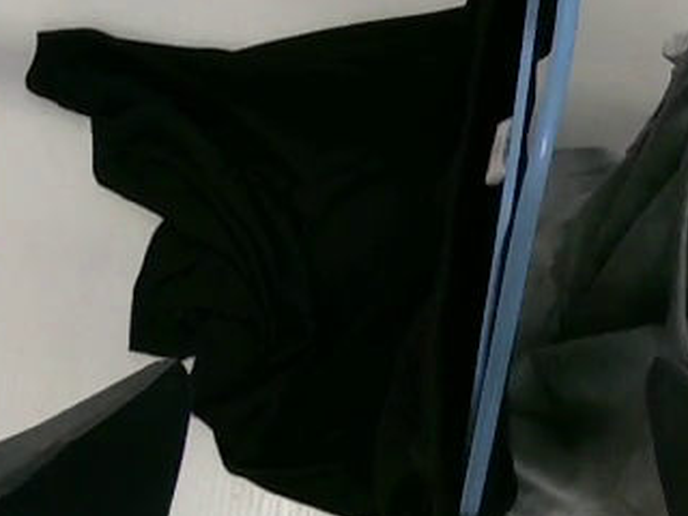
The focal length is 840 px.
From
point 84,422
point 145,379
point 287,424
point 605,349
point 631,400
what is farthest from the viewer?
point 287,424

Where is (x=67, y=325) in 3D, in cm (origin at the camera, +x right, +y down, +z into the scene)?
(-17.6, 4.4, 55.4)

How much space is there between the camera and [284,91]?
56.9cm

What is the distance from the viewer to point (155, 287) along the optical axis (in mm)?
548

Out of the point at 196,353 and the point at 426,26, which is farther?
the point at 426,26

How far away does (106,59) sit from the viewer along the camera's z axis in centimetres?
57.0

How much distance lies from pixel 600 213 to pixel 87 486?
0.366 m

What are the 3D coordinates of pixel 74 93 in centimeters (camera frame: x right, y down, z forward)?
(-17.6, -10.8, 57.1)

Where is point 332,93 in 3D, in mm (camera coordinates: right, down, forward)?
(-7, -110, 570)

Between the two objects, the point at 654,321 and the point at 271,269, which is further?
the point at 271,269

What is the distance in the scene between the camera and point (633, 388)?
12.37 inches

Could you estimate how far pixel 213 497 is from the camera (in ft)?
1.731

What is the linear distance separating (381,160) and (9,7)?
27.9 centimetres

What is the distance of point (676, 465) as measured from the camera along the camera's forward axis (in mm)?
129

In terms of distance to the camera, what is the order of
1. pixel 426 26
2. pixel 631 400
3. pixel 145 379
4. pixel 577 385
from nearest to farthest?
pixel 145 379 < pixel 631 400 < pixel 577 385 < pixel 426 26

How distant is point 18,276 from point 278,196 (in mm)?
176

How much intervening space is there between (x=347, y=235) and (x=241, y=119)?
0.102 m

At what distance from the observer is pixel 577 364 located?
1.249ft

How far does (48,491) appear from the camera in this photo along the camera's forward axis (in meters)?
0.098

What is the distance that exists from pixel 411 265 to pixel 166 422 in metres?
0.410

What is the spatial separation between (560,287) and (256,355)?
19.0cm

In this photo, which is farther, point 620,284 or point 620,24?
point 620,24

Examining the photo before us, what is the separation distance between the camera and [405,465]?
0.427 meters
